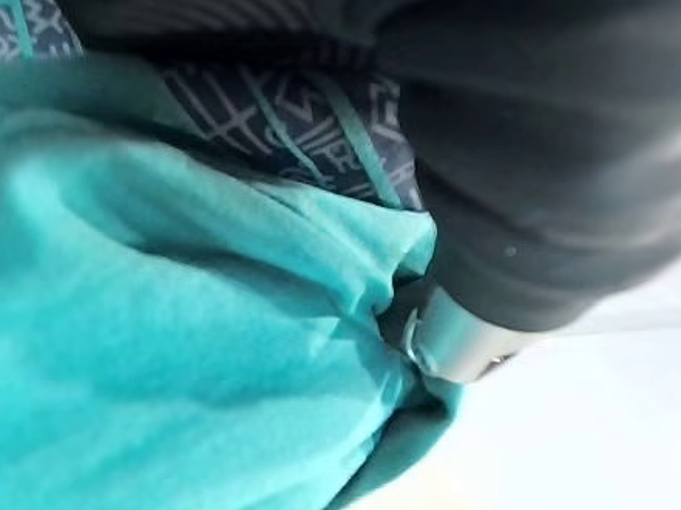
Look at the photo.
Q: I'd like the distance from the camera to the point at [190, 348]. I need it in centimeters. A rough figure will do. Reply in plain English.
A: The point at [190, 348] sits 10cm from the camera.
Q: Of the point at [613, 246] and the point at [193, 34], which is a longer way from the camera? Reply in plain English.
A: When the point at [613, 246] and the point at [193, 34] are compared by camera distance, the farther is the point at [193, 34].
Q: Tell me how far into the scene the point at [102, 320] sits, measured from the camera. I need it in centimeters. A rough figure will do. Reply in plain English.
A: In camera coordinates, the point at [102, 320] has a depth of 10cm.
Q: Can you estimate how far the point at [62, 435] is from the point at [172, 356]? I need it in centimeters. A rough figure will do. Reply in plain English.
A: Straight-line distance, the point at [172, 356] to the point at [62, 435]: 3cm.
Q: Checking: how far is the point at [172, 356] from my camera right now? I need it in centimeters. A rough figure will do. Reply in plain English.
A: The distance from the camera to the point at [172, 356] is 10cm.
Q: does the point at [101, 482] sit further than 5cm away from the lens
(yes/no)
A: Yes
